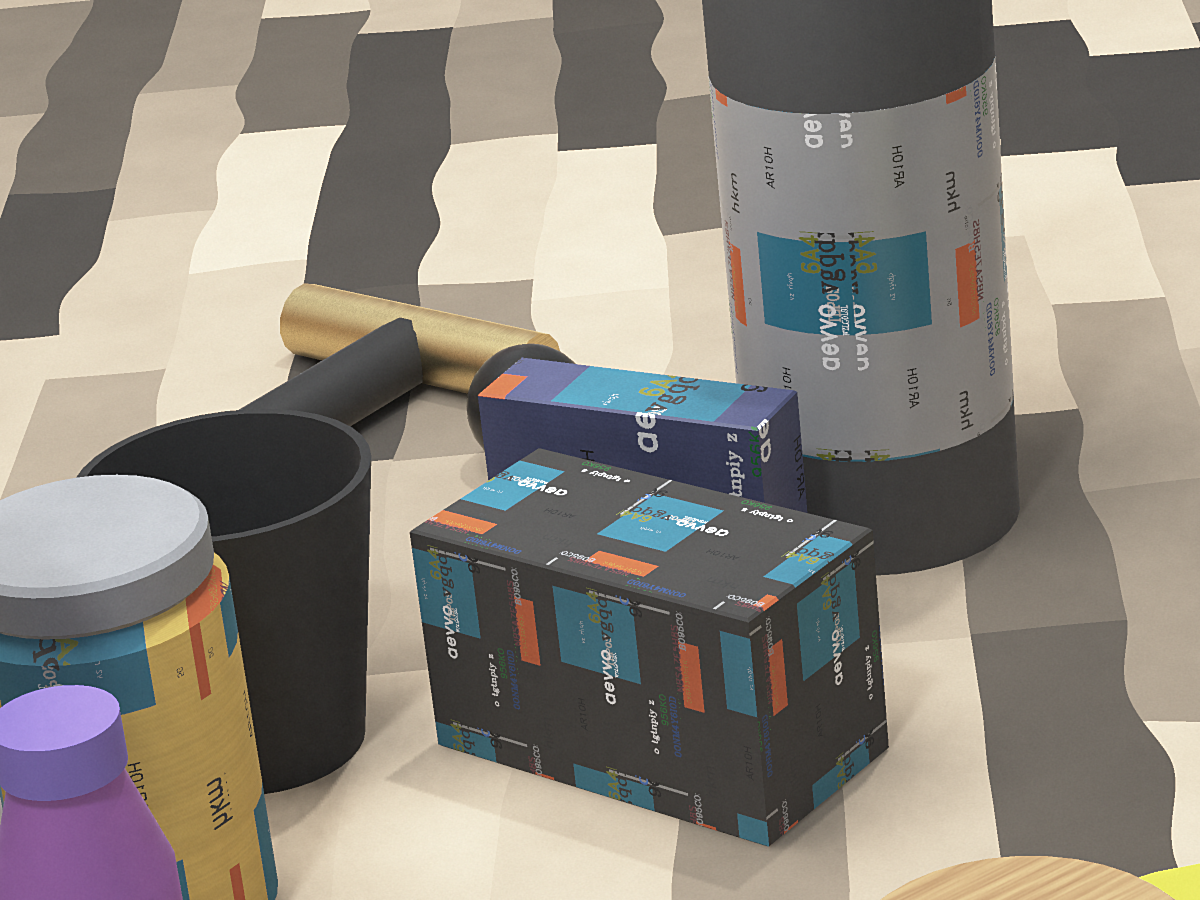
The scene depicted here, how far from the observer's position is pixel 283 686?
1044 mm

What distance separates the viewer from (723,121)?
1.111 metres

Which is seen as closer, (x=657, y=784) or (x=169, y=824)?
(x=169, y=824)

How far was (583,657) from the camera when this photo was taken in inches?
40.30

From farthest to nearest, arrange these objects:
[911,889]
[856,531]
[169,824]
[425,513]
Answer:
[425,513]
[856,531]
[169,824]
[911,889]

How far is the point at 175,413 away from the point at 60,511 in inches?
13.76

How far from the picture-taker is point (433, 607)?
1054mm

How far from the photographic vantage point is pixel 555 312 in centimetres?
136.3

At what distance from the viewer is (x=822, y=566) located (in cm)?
100.3

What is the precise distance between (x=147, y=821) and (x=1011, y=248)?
615 mm

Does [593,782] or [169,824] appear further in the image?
[593,782]

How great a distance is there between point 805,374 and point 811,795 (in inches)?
6.24

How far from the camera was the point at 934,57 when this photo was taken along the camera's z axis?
108.1 cm

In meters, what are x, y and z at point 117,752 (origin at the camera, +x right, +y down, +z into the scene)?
(-0.110, 0.069, 0.830)

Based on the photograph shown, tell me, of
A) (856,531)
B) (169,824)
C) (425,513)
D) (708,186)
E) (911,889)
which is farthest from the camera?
(708,186)

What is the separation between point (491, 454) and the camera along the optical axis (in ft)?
3.709

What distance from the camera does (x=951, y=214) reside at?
3.622 ft

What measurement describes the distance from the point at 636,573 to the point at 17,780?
0.236 m

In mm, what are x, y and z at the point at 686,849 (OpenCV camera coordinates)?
(24, 111, 1013)

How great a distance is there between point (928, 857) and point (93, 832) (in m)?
0.266

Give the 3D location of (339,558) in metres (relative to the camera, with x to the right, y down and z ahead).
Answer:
(-0.074, 0.031, 1.038)

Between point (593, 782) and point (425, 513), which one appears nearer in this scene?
point (593, 782)

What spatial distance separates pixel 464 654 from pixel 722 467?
10.0 centimetres
